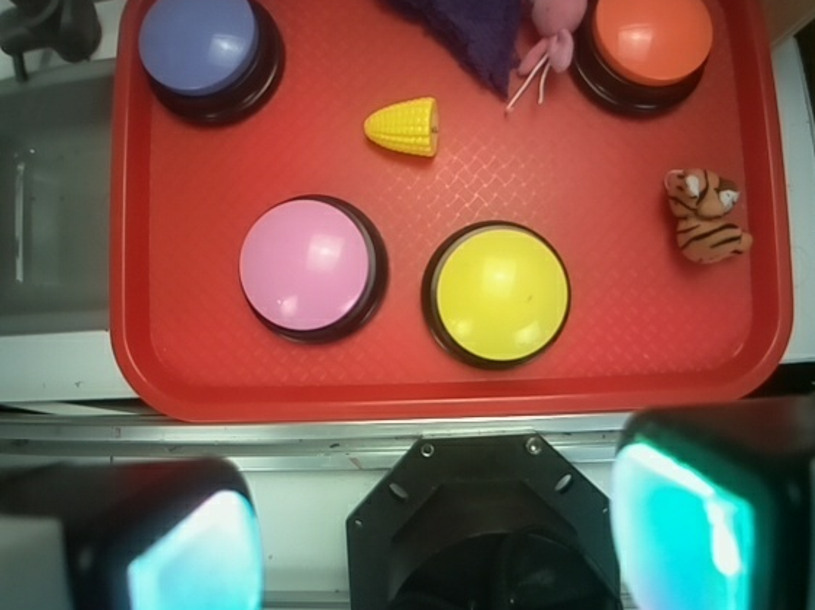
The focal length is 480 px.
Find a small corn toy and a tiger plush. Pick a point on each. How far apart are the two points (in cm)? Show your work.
Small corn toy: at (403, 125), depth ≈ 26.1 cm
Tiger plush: at (706, 219), depth ≈ 25.7 cm
Gap in the image plane ≈ 17.4 cm
Depth gap = 26.1 - 25.7 = 0.4 cm
Total distance = sqrt(gap in the image plane^2 + depth gap^2) = sqrt(17.4^2 + 0.4^2) = 17.4 cm
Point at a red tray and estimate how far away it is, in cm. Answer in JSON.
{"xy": [176, 380], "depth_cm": 28.1}
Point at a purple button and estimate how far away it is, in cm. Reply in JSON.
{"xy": [200, 41], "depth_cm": 25.8}
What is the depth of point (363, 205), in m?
0.286
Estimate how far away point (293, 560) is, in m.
0.277
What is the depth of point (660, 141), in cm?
29.0
